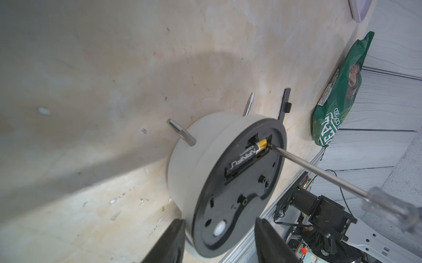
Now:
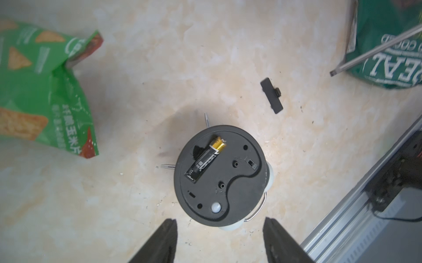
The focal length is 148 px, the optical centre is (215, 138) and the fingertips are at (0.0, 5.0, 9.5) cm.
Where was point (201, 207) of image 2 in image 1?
[208, 225]
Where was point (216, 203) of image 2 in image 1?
[223, 222]
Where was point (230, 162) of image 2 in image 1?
[259, 175]
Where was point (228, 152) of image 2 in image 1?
[264, 163]
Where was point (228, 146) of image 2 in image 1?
[268, 155]
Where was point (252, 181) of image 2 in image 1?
[260, 204]
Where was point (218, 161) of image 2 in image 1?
[254, 169]
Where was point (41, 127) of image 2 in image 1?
out of view
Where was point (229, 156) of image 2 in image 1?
[262, 167]
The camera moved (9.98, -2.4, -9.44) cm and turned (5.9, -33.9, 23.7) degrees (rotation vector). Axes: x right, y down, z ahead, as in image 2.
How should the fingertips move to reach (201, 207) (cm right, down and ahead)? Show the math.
Match in image 1: (208, 225)
Lens distortion: small
With the camera's turn undone = (208, 225) rotated by (-5.9, 33.9, -23.7) degrees = (364, 246)
Parallax in x = 364 - 201 = 163 px
Pixels from centre = 364 - 215 = 149 px
Depth = (focal length * move right - pixels from centre * move ahead) / parallax = (148 * 9.98 - 149 * (-9.44)) / 163 = (1477.04 - (-1406.56)) / 163 = 2883.6 / 163 = 17.7 cm
Right of the camera ≈ -1.7 cm
Down from the camera ≈ 7.8 cm
From the fingertips = (right, down, depth) - fingertips = (-1.7, 7.8, 17.7) - (0.0, 5.0, 9.5) = (-1.7, 2.8, 8.2) cm
Between the fingers? no
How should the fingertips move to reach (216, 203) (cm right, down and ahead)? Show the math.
Match in image 1: (223, 222)
Lens distortion: small
With the camera's turn undone = (223, 222) rotated by (-5.9, 33.9, -23.7) degrees = (389, 241)
Parallax in x = 389 - 216 = 173 px
Pixels from centre = 389 - 215 = 174 px
Depth = (focal length * move right - pixels from centre * move ahead) / parallax = (148 * 9.98 - 174 * (-9.44)) / 173 = (1477.04 - (-1642.56)) / 173 = 3119.6 / 173 = 18.0 cm
Right of the camera ≈ 0.1 cm
Down from the camera ≈ 7.4 cm
From the fingertips = (right, down, depth) - fingertips = (0.1, 7.4, 18.0) - (0.0, 5.0, 9.5) = (0.1, 2.4, 8.5) cm
Between the fingers? no
